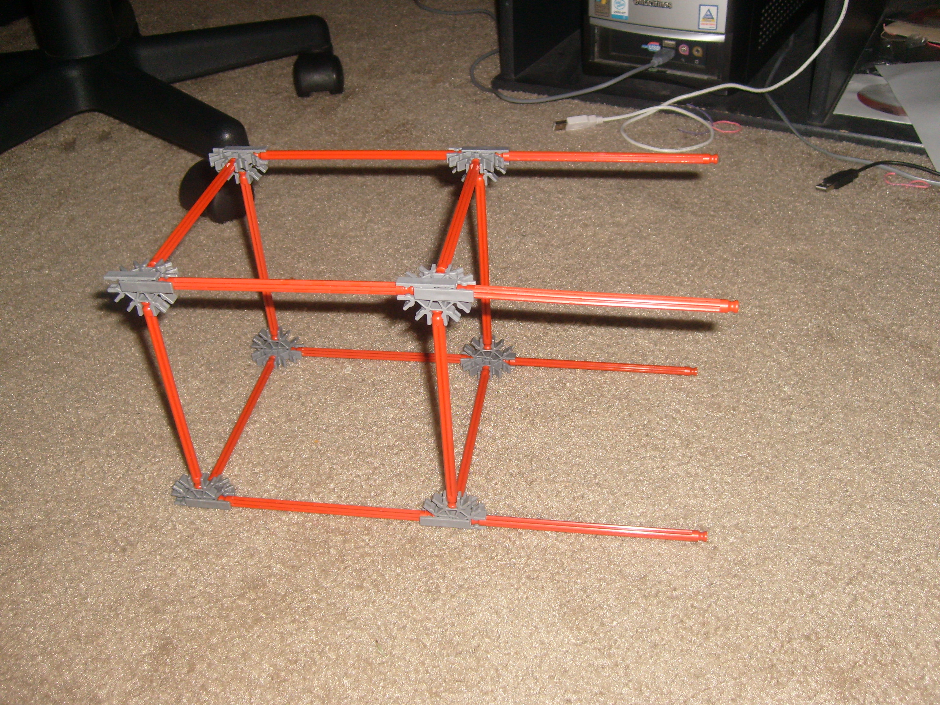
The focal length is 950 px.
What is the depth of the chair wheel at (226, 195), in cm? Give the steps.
Opposite edges: (180, 182), (245, 211)
Actual size ≈ 6.3 cm
Apparent size = √((245 − 180)² + (211 − 182)²) = 71 px
Distance = focal length × actual size ÷ apparent size = 950 × 6.3 ÷ 71 = 84.3 cm
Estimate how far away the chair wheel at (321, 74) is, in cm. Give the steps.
Opposite edges: (292, 74), (343, 74)
Actual size ≈ 5.8 cm
Apparent size = 343 − 292 = 51 px
Distance = focal length × actual size ÷ apparent size = 950 × 5.8 ÷ 51 = 108.0 cm
